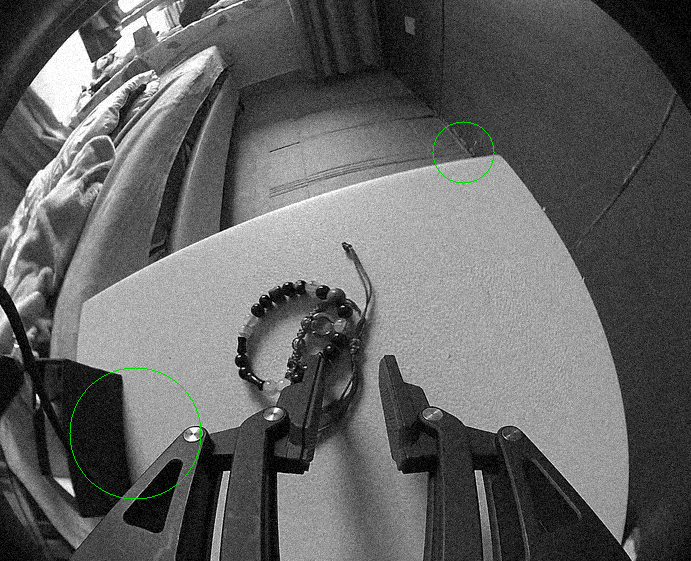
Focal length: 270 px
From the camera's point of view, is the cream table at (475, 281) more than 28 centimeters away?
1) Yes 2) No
2
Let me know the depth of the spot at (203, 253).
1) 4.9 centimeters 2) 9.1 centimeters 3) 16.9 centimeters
3
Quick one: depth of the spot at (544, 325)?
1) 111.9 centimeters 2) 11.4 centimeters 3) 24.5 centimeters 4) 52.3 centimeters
2
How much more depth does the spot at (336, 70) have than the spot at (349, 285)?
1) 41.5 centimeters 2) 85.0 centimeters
2
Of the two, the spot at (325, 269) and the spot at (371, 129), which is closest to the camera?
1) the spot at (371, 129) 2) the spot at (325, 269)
2
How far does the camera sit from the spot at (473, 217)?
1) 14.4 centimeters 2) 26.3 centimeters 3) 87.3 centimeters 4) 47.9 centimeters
1
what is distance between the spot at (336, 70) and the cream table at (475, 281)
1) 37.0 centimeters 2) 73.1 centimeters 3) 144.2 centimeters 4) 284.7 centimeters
3
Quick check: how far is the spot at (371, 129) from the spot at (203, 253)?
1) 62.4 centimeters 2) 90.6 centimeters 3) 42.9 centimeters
2
